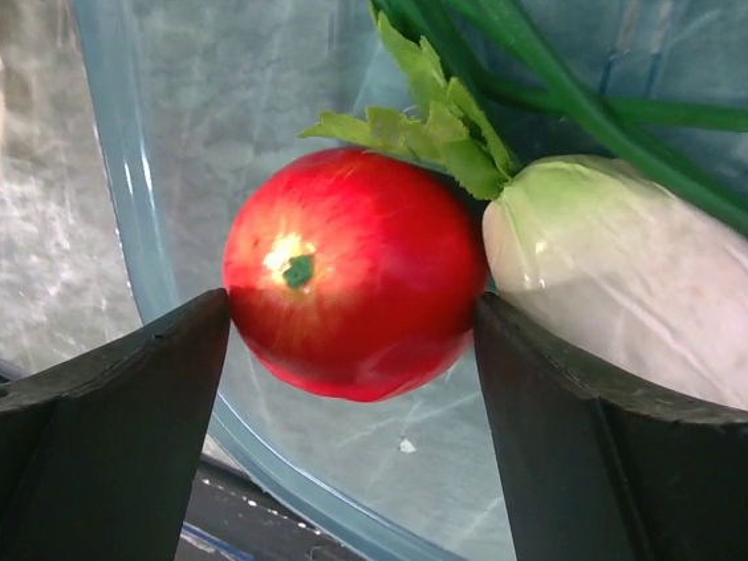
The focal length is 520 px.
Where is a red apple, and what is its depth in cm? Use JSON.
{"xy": [354, 261], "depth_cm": 13.2}
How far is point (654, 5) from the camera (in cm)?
13.9
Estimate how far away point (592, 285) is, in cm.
11.7
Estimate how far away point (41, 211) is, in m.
0.315
